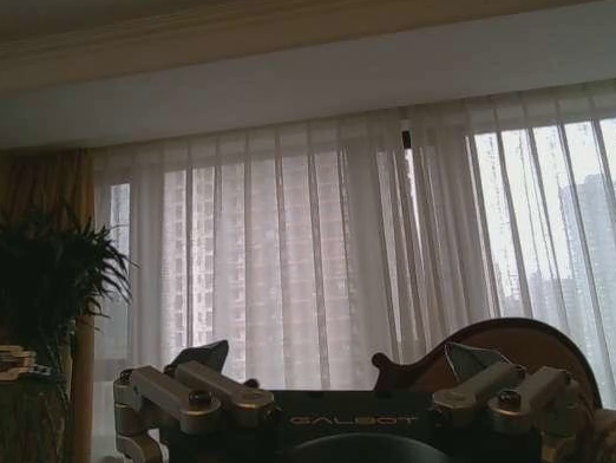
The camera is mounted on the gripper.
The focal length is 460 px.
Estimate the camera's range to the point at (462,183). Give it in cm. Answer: 261.1cm
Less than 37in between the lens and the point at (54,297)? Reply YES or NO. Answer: NO
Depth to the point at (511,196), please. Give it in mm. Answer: 2542mm
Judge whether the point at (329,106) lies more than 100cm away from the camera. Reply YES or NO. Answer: YES
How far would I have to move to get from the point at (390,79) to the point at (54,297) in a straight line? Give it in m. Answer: 1.832m
